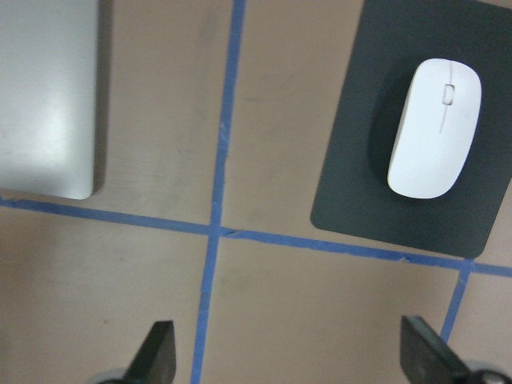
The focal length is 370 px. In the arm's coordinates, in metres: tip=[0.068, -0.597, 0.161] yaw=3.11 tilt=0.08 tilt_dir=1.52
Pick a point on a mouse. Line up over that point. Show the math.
Mouse: pixel (442, 107)
Where the gripper would land: (271, 218)
Offset right in the image ~ 0.131 m
Offset up in the image ~ 0.093 m
Image right, in the arm's axes = (cos(yaw), sin(yaw)) = (cos(3.11), sin(3.11)) = (-1.000, 0.032)
Image up, in the arm's axes = (-sin(yaw), cos(yaw)) = (-0.032, -1.000)
Move = offset right * image right + offset up * image up = 0.131 * (-1.000, 0.032) + 0.093 * (-0.032, -1.000) = (-0.134, -0.089) m
New position = tip + move = (0.068, -0.597) + (-0.134, -0.089) = (-0.066, -0.686) m
Distance to move = sqrt((-0.134)**2 + (-0.089)**2) = 0.161 m
Lined up before the move (within 0.02 m)? 0.161 >= 0.02, so no
